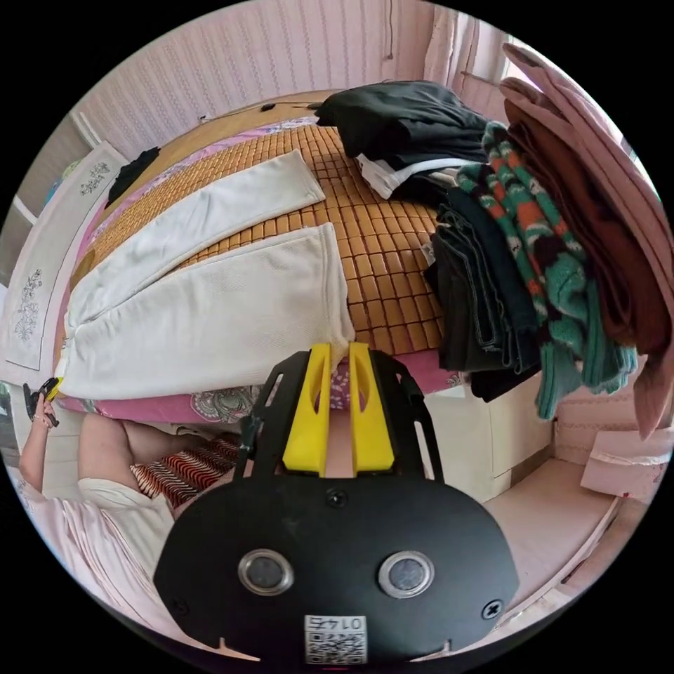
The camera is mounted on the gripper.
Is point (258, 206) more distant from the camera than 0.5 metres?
no
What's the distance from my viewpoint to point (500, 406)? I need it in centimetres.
70.1 centimetres
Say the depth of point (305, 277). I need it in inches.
9.4 inches
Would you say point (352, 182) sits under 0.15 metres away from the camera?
no
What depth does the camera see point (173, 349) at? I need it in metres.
0.233 metres
